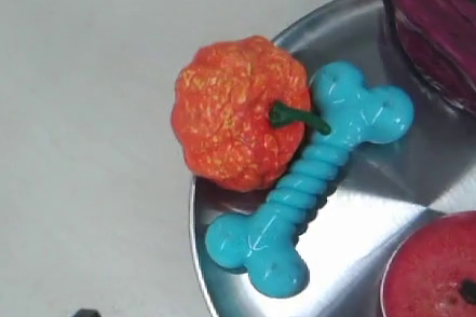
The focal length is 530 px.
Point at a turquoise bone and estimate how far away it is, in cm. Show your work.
Location: (306, 182)
Edge pixels: (246, 272), (368, 87)
Apparent size = √((368 − 246)² + (272 − 87)²) = 222 px
Actual size ≈ 11.4 cm
Distance = focal length × actual size / apparent size = 530 × 11.4 / 222 = 27.2 cm
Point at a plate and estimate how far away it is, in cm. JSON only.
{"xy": [376, 214], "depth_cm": 28.6}
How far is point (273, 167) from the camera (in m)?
0.263
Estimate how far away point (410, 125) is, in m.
0.277
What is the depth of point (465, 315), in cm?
21.3
